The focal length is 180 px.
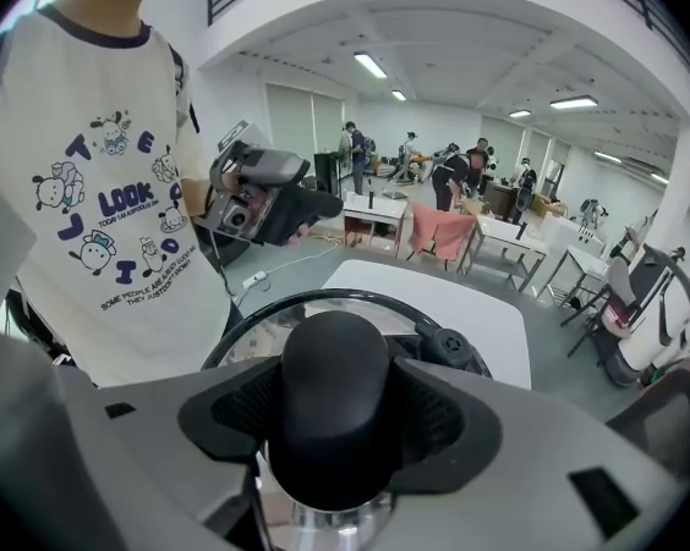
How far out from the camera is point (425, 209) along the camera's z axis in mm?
1862

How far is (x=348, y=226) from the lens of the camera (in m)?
2.029

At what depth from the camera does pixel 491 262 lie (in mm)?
1792

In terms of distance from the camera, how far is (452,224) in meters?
1.751

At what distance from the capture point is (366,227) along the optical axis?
2.056 m

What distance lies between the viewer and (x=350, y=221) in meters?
2.020

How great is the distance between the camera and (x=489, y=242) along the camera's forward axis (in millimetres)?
1565

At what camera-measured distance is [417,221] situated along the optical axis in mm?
2019

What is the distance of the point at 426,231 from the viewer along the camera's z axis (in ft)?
6.543
